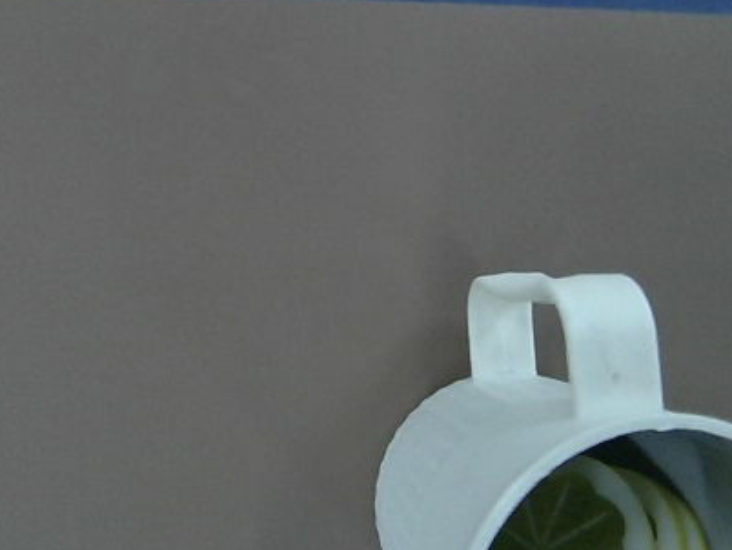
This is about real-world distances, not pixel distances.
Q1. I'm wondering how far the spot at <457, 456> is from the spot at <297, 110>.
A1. About 11.1 cm

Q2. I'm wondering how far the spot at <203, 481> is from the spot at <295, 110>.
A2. About 11.1 cm

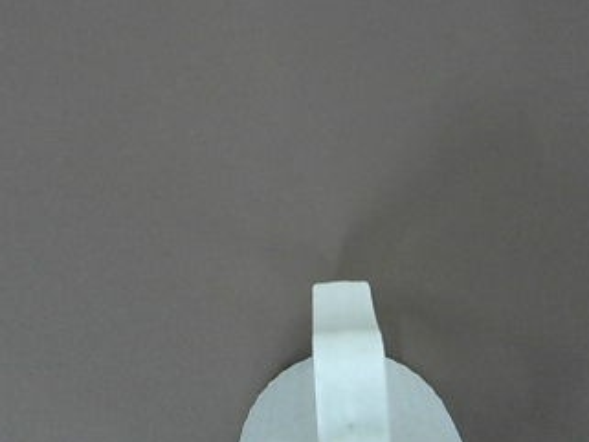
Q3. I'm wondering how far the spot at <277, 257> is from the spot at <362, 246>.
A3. About 2.9 cm

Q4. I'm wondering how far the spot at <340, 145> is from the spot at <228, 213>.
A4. About 4.4 cm

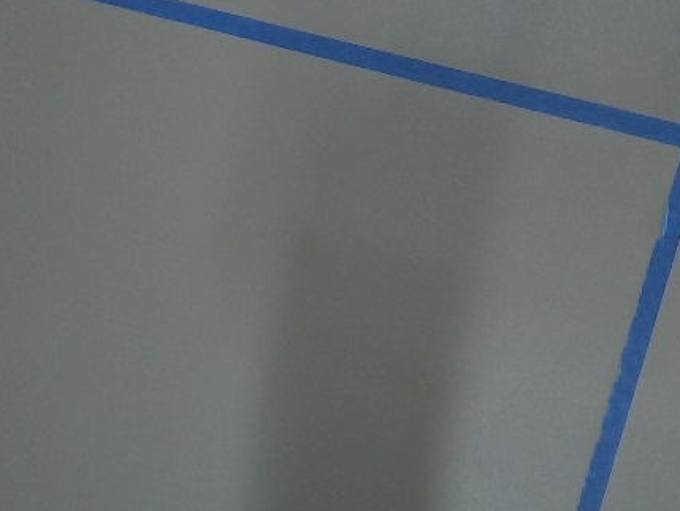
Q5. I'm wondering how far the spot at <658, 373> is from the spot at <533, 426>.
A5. About 6.1 cm

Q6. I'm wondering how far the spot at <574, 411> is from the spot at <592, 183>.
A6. About 10.5 cm

